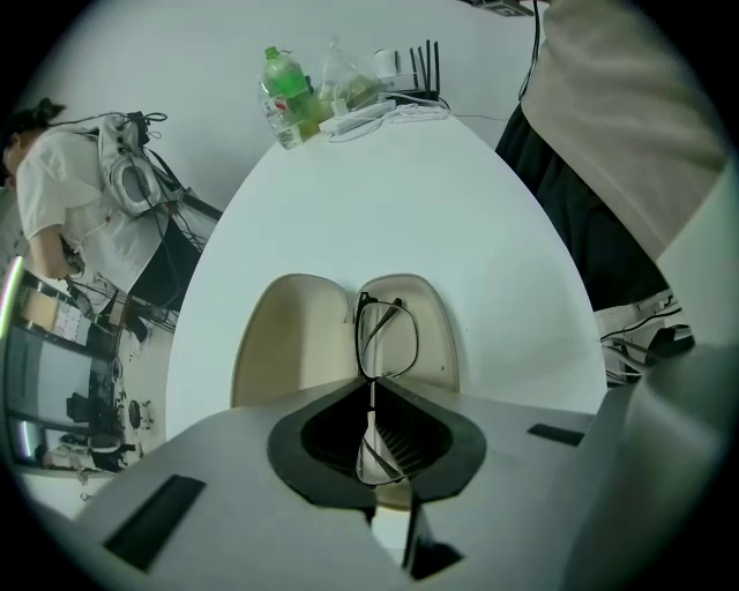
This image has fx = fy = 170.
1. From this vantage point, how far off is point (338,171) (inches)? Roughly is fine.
It's 11 inches away.
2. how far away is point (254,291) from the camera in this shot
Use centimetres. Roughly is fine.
Close to 20 centimetres.
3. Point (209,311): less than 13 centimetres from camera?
nope
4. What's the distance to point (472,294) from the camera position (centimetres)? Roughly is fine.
Roughly 15 centimetres.
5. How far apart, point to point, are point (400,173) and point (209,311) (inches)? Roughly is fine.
Estimated: 14 inches.
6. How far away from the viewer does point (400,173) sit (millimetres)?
243 millimetres from the camera.
